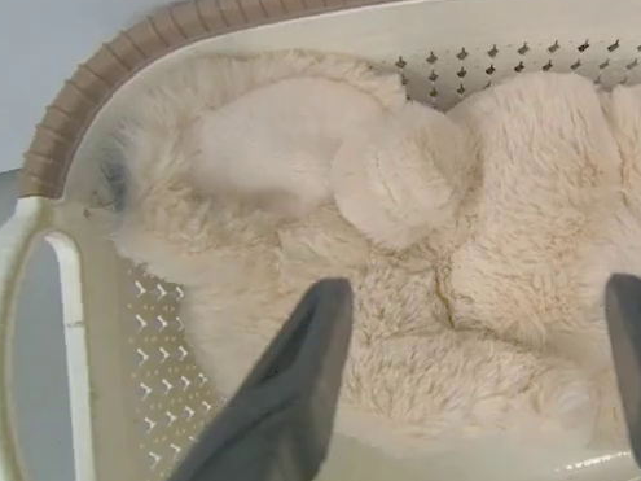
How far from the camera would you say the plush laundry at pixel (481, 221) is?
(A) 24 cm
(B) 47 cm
(A) 24 cm
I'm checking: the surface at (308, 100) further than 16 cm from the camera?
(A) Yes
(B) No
(A) Yes
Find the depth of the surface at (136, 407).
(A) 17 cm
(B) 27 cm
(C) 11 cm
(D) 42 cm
(B) 27 cm
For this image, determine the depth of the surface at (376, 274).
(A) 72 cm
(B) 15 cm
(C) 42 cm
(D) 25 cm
(D) 25 cm
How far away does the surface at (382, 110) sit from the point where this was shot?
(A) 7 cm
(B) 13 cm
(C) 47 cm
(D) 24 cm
(D) 24 cm
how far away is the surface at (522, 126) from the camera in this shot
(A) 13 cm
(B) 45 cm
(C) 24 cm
(C) 24 cm
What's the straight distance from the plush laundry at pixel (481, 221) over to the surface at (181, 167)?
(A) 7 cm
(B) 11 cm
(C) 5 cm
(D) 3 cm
(B) 11 cm
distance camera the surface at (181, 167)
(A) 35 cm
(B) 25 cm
(B) 25 cm
